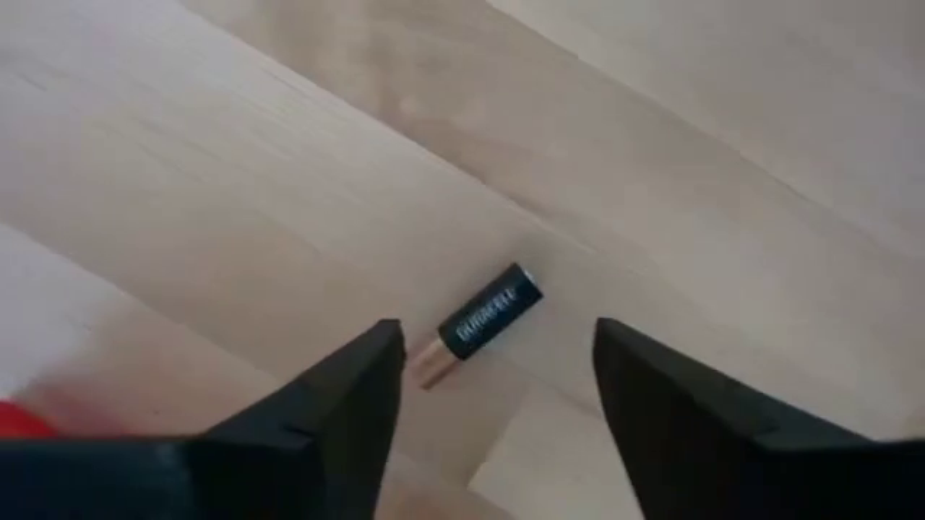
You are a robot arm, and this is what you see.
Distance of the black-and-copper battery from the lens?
~14.6 cm
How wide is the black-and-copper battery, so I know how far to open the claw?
~1.3 cm
